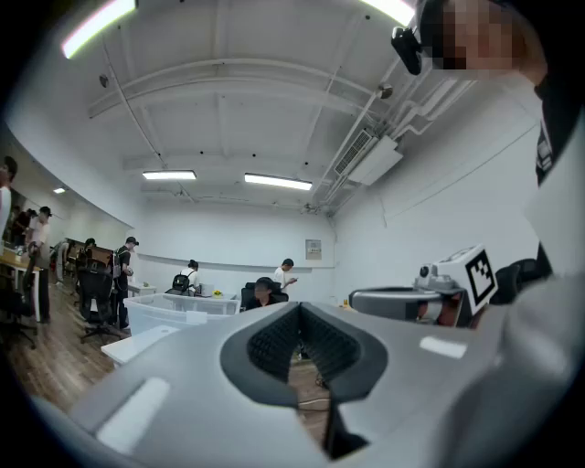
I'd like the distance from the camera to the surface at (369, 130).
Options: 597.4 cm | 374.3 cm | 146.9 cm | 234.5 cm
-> 146.9 cm
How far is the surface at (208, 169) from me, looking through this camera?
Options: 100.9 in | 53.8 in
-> 100.9 in
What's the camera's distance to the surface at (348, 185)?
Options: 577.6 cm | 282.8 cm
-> 282.8 cm
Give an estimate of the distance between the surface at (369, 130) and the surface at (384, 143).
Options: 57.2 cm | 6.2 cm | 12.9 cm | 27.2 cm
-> 27.2 cm
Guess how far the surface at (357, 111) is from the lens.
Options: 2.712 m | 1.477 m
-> 1.477 m
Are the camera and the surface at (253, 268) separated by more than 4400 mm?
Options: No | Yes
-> No
